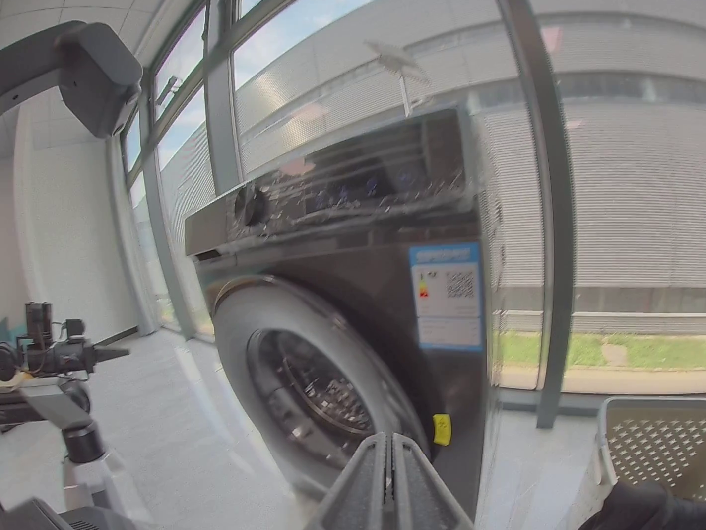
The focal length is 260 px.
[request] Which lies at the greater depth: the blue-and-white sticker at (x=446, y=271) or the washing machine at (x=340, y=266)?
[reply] The washing machine.
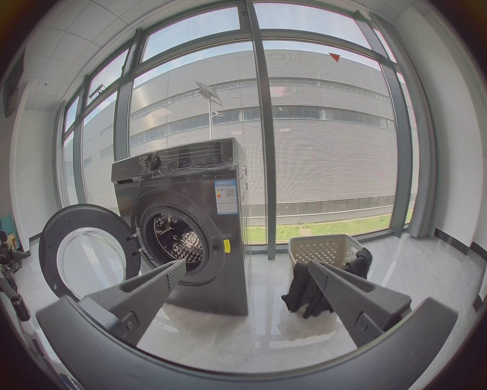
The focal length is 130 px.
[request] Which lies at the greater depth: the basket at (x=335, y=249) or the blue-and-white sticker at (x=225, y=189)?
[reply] The basket.
